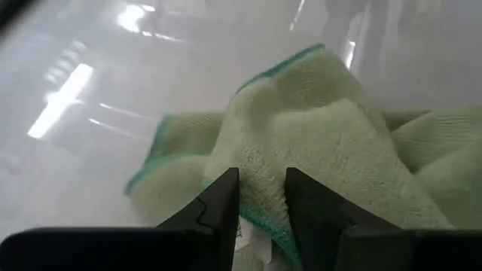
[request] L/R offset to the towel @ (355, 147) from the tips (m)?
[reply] right: 0.045 metres
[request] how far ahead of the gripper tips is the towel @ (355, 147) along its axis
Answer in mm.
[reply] approx. 14 millimetres
